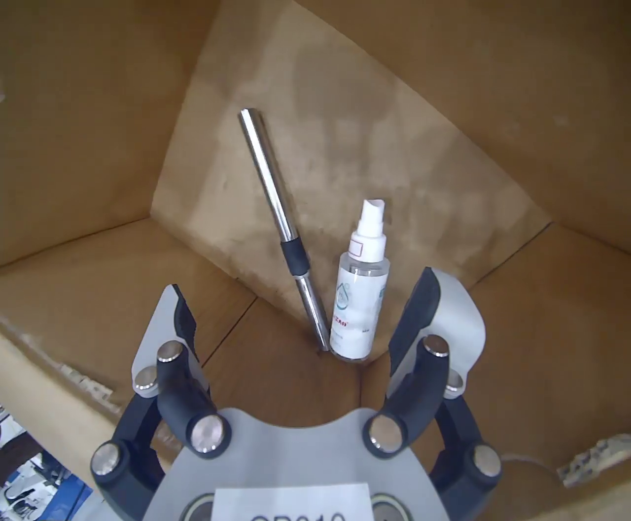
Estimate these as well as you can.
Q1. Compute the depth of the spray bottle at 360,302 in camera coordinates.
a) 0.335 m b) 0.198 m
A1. b) 0.198 m

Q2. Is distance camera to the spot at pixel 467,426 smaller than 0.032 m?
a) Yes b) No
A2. b) No

